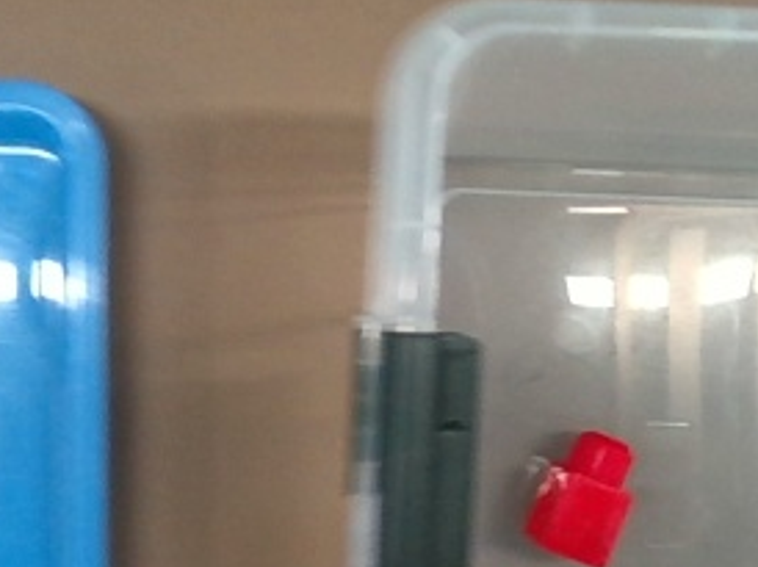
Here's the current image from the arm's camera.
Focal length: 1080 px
Operator: Would cropping away the left half of the photo leave the red block @ (579,510) in it?
[A] no [B] yes
Robot: [B] yes
Operator: Would nudging the camera leftward bring the red block @ (579,510) closer to the middle of the view?
[A] yes [B] no
Robot: [B] no
